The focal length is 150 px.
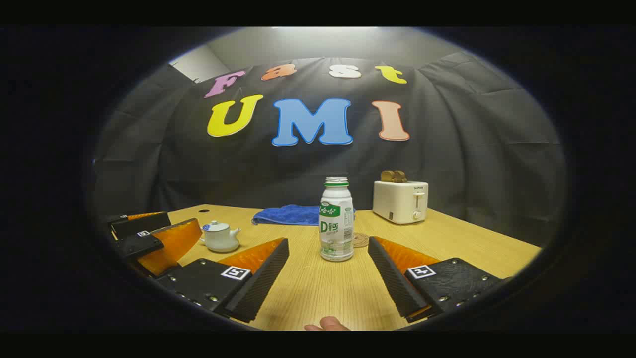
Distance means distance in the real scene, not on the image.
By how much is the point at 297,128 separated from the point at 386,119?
436 mm

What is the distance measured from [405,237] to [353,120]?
578 mm

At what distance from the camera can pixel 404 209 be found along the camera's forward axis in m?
0.419

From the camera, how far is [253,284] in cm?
6.4

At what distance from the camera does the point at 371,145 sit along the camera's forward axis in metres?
0.619

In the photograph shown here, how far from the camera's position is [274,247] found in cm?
12.5

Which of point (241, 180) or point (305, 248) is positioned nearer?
point (305, 248)

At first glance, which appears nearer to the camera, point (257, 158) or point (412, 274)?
point (412, 274)

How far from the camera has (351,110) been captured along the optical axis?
592 mm

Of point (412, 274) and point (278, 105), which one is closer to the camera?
point (412, 274)

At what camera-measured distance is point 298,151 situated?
629mm

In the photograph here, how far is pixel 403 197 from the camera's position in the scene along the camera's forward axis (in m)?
0.416

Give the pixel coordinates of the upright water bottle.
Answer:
(337, 221)

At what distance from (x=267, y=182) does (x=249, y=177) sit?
0.098 metres

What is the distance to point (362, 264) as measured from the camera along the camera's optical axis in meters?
0.243

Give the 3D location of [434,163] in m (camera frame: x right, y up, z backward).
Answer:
(0.640, 0.173, -0.615)

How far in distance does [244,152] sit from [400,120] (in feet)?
2.618

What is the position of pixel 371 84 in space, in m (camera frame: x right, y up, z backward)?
(0.289, 0.660, -0.556)
